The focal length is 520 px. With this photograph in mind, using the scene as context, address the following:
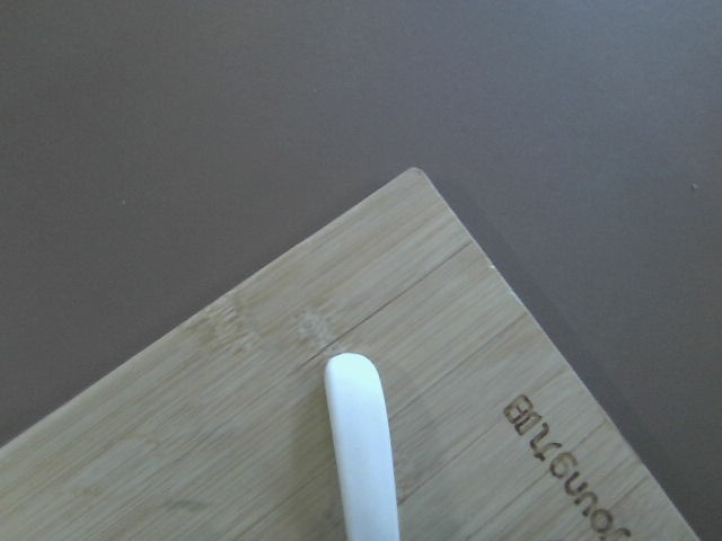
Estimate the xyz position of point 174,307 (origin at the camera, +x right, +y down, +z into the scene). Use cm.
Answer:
(-6.5, 1.2, 18.3)

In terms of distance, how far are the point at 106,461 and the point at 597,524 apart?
157 millimetres

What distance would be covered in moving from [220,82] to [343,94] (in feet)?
0.153

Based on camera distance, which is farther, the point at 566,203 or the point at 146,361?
the point at 566,203

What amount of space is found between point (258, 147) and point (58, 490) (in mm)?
130

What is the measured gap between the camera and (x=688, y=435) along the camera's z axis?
0.196 meters

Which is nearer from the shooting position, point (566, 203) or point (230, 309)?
point (230, 309)

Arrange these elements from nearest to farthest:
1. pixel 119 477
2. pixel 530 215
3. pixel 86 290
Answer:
pixel 119 477 < pixel 86 290 < pixel 530 215

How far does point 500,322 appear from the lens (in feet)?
0.586

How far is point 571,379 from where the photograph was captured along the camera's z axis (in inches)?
7.02

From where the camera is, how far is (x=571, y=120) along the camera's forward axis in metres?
0.212

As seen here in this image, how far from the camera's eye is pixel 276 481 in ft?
0.533

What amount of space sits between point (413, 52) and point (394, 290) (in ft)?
0.327

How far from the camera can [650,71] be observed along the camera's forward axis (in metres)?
0.219

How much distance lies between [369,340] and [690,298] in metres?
0.131

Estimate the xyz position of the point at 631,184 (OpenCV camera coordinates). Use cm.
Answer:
(10.8, -3.6, 21.0)

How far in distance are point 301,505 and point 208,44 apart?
16.9 centimetres

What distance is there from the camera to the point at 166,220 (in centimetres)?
18.8

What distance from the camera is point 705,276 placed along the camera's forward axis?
0.207 meters

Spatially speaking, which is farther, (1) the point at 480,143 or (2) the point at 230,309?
(1) the point at 480,143

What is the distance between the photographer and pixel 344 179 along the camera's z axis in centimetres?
19.7

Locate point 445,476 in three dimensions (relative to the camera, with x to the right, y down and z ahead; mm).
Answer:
(27, 65, 168)

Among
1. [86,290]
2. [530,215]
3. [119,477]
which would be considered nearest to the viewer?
[119,477]
